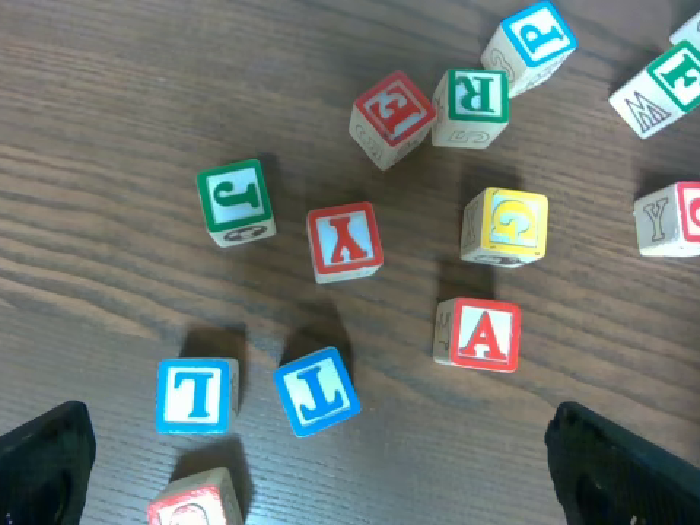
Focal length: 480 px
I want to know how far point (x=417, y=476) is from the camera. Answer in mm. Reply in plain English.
From where the picture was taken, point (x=417, y=476) is about 228 millimetres away.

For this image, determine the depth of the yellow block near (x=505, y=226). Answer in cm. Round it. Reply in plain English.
Relative to the camera, the yellow block near (x=505, y=226) sits at a depth of 22 centimetres.

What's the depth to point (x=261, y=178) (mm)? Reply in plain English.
From the lens, point (x=261, y=178) is about 214 millimetres away.

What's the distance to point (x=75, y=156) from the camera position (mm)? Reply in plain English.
The distance from the camera to point (x=75, y=156) is 239 millimetres.

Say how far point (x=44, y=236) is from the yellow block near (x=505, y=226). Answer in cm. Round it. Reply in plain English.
In the real scene, point (x=44, y=236) and the yellow block near (x=505, y=226) are separated by 23 centimetres, point to point.

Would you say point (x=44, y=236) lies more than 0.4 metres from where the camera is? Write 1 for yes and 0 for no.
0

